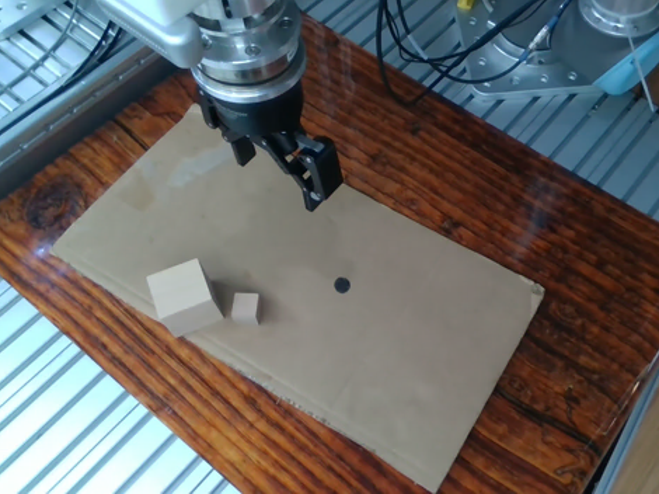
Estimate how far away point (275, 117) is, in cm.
52.0
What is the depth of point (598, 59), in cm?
87.6
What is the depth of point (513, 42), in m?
0.99
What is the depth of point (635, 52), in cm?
84.5
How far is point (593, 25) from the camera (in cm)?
84.0
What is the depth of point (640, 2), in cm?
78.6
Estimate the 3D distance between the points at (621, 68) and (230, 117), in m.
0.56
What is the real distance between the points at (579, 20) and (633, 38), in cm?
7.6
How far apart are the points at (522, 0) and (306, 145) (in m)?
0.53
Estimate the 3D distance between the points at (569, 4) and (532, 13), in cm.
5.8
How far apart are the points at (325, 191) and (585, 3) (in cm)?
48.8
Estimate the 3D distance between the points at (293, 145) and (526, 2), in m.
0.53
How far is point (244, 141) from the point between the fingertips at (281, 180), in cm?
5.2
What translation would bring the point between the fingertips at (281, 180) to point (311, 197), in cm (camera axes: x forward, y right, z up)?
-3.8, 3.6, -1.9
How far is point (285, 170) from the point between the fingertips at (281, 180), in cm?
7.2
